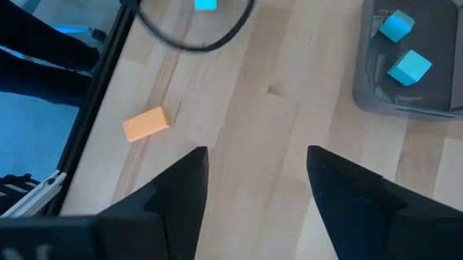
[request] In normalised coordinates running from -1 at the left edge to +1 at the right edge, is the small teal block at pixel 411,66's horizontal coordinate positive or negative?
[reply] positive
[request] Suppose a caption reads 'the orange block at pixel 150,121 appears on the right side of the small teal block at pixel 411,66'. Is the caption in error?
[reply] yes
[request] Treated as a south-up map, would the orange block at pixel 150,121 lie to the north of the small teal block at pixel 411,66?
[reply] yes
